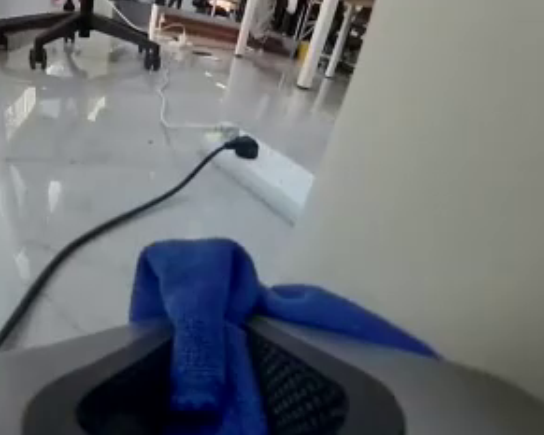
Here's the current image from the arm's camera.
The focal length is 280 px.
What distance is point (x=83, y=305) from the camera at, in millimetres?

172 mm

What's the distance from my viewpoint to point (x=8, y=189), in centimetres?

22.5 cm

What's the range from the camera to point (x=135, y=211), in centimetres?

26.2 cm

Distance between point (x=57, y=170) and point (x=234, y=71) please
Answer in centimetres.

107.9 cm

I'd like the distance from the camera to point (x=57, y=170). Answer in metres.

0.277 m

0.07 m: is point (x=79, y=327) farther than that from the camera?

yes

